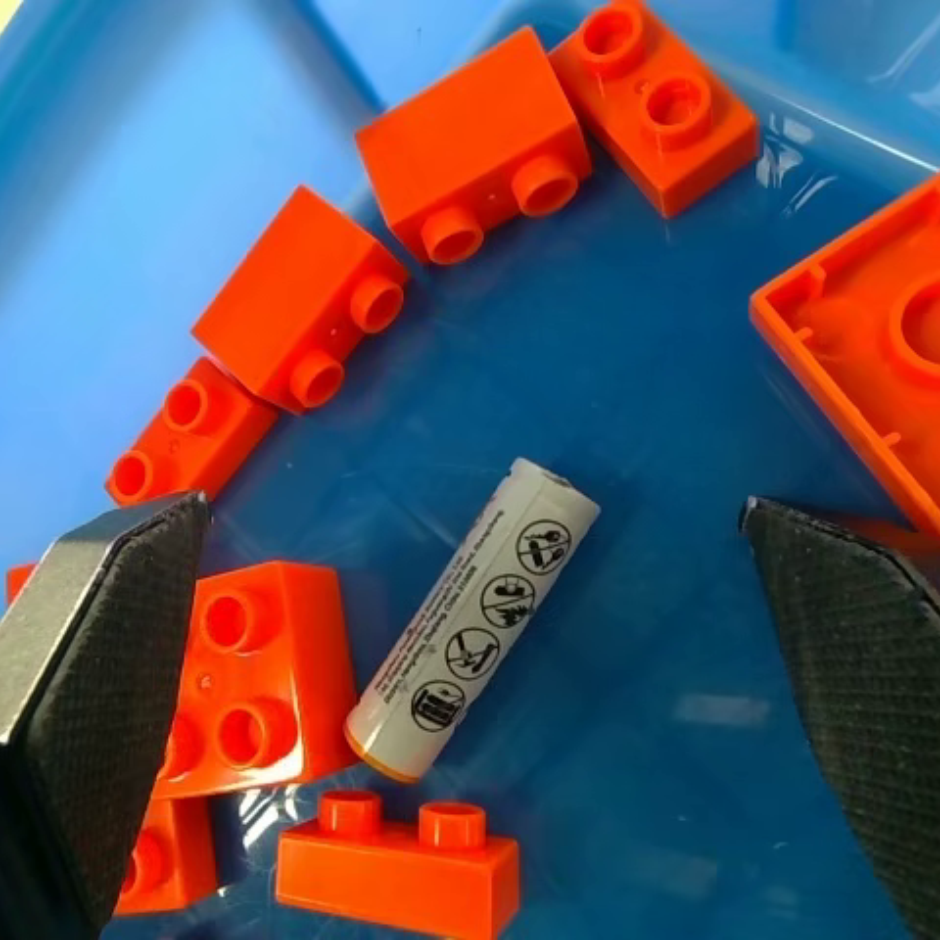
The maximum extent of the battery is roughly 4.8 cm.
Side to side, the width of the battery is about 1.3 cm.
